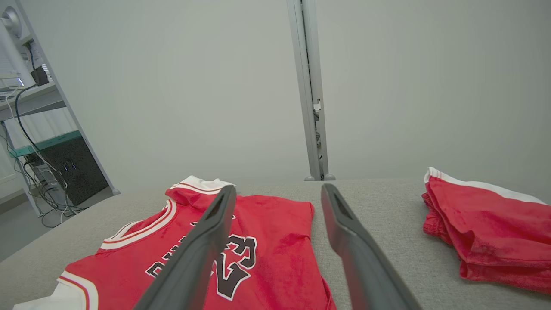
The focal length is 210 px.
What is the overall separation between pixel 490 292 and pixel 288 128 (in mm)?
588

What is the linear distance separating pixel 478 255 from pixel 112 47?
103.4cm

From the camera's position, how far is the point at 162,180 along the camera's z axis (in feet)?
2.975

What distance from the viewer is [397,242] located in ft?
0.837

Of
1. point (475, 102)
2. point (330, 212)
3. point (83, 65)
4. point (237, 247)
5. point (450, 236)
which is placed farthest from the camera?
point (83, 65)

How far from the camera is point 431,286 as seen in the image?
0.651 feet

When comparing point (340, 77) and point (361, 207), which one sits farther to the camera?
point (340, 77)

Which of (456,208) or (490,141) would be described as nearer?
(456,208)

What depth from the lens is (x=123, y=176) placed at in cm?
94.7

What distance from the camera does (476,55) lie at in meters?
0.514

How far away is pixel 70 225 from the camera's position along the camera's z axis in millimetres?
480

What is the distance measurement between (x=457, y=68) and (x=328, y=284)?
0.641 metres

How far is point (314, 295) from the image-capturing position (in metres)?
0.199

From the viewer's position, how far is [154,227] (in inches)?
14.41

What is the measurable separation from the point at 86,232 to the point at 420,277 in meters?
0.571

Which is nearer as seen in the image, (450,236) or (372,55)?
(450,236)

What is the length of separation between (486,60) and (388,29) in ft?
0.845

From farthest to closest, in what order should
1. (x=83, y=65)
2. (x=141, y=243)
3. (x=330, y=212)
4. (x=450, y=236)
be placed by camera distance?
(x=83, y=65)
(x=141, y=243)
(x=450, y=236)
(x=330, y=212)

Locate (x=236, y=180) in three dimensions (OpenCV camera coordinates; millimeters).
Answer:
(-145, 99, 823)

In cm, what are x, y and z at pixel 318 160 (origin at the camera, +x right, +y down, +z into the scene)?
(15.4, 2.0, 73.6)

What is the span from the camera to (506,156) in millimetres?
581

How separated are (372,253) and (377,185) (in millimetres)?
361

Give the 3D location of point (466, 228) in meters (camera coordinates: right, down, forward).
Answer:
(0.188, 0.072, 0.199)
